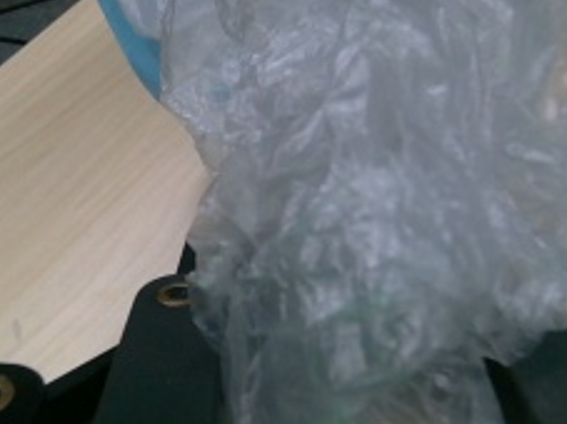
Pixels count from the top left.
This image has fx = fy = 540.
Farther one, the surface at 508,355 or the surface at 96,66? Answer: the surface at 96,66
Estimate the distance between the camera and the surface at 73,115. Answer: approximately 469 millimetres
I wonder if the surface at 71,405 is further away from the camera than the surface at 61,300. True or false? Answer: false
